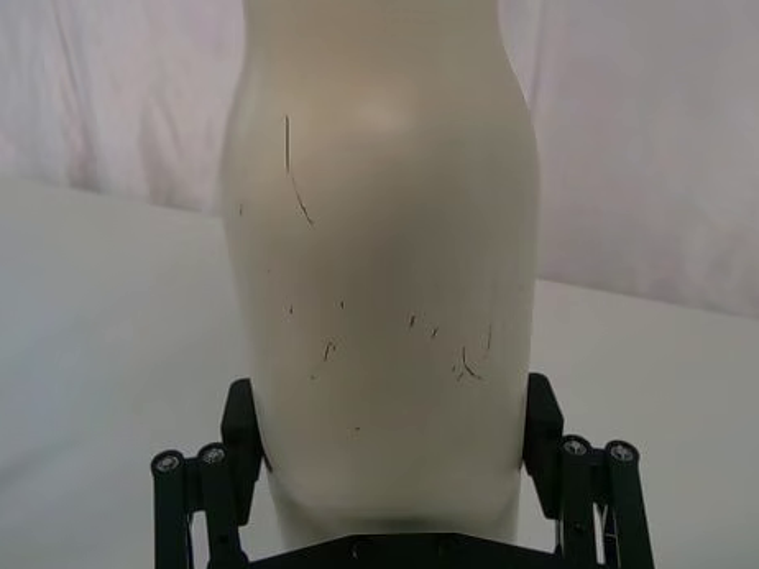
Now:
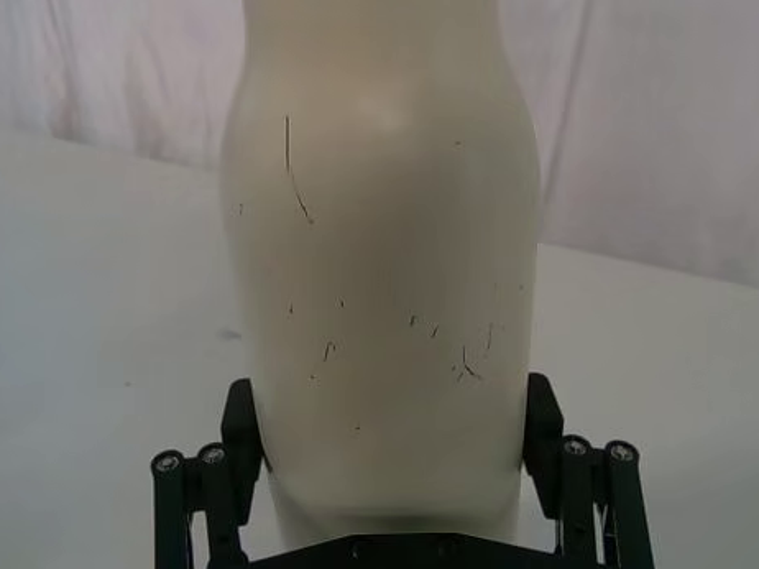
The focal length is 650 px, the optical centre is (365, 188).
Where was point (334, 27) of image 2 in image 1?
moved
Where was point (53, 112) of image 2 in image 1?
[71, 163]
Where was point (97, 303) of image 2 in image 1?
[140, 338]
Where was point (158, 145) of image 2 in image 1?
[170, 191]
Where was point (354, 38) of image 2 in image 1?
moved
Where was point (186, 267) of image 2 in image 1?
[211, 303]
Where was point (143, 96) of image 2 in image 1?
[156, 148]
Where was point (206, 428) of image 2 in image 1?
hidden
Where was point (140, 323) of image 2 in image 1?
[179, 353]
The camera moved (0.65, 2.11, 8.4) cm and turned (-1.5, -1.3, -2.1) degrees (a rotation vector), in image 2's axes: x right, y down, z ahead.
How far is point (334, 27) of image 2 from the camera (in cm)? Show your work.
In image 1: it moved, so can't triangulate
Estimated depth ≈ 10.4 cm
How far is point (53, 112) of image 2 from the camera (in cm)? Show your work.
In image 1: (71, 163)
Lens distortion: small
With the camera's turn undone = (71, 163) rotated by (1.5, 1.3, 2.1) degrees = (90, 136)
Disparity in x = 90 - 53 = 37 px
Pixels from centre = 90 - 365 = -275 px
Depth = (focal length × move right - pixels from centre × move ahead) / disparity = (650 × 0.65 - (-275) × 8.4) / 37 = (422.5 - (-2310)) / 37 = 2732.5 / 37 = 73.9 cm
